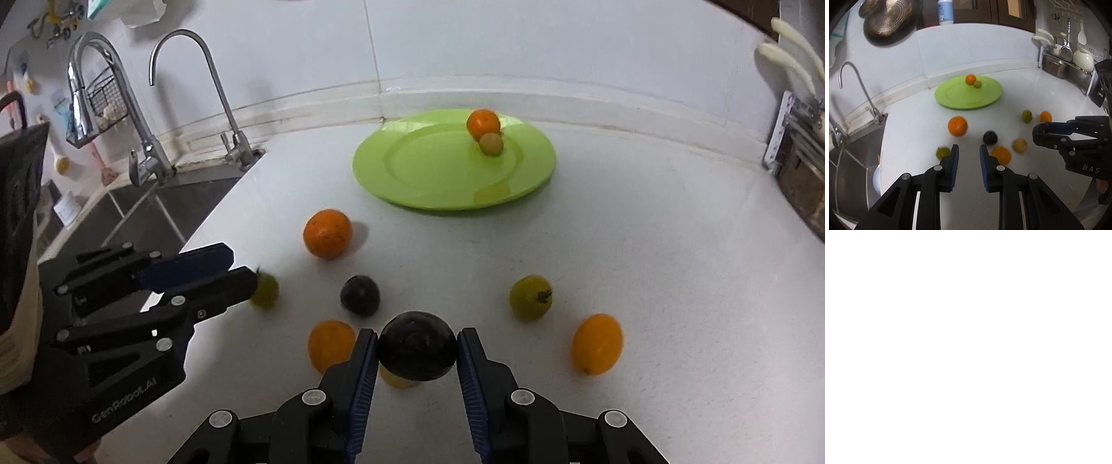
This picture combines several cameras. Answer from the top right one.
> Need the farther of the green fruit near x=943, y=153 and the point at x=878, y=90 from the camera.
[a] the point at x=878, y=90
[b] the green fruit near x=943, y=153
[a] the point at x=878, y=90
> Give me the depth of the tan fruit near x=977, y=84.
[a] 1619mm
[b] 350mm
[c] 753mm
[b] 350mm
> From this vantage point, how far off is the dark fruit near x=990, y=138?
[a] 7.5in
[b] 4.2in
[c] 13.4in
[a] 7.5in
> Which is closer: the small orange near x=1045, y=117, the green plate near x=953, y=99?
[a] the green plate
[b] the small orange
[b] the small orange
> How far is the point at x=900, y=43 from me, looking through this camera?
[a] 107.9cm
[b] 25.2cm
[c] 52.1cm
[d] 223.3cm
[b] 25.2cm
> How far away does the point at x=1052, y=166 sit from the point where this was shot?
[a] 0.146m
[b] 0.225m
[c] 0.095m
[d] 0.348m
[a] 0.146m
